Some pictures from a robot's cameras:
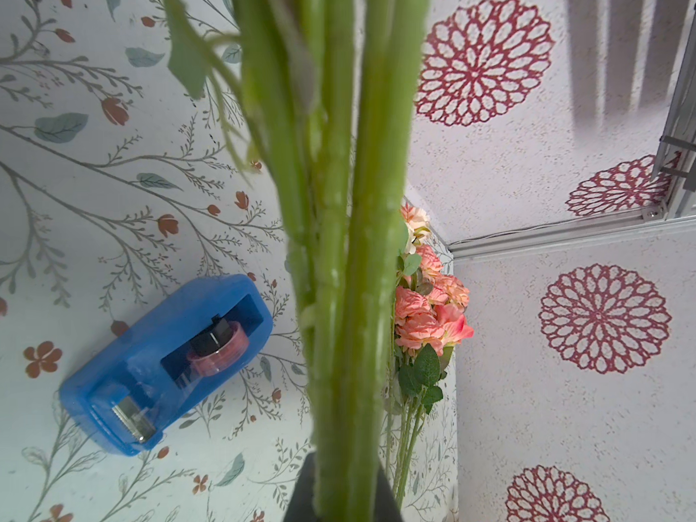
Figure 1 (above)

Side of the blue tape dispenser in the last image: left.
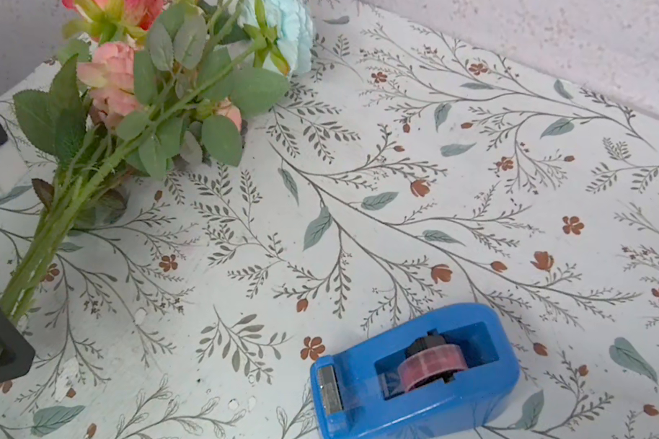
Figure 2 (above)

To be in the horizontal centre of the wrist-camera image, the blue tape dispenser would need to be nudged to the left.
